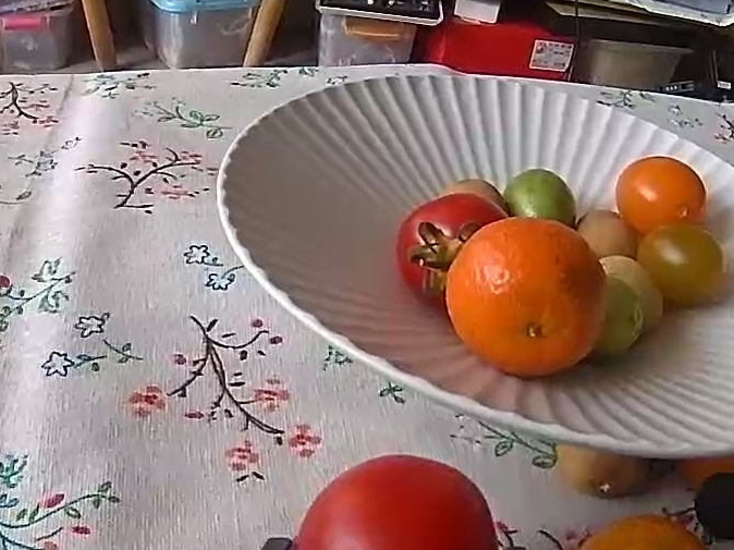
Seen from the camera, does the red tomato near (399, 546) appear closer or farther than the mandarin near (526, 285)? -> closer
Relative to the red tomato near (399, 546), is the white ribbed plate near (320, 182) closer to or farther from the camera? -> farther
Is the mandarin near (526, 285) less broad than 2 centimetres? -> no
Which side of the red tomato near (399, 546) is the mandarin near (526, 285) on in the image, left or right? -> right
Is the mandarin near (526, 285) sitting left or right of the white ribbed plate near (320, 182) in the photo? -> right
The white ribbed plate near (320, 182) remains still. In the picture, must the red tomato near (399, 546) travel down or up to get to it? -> up
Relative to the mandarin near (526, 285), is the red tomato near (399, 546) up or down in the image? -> down
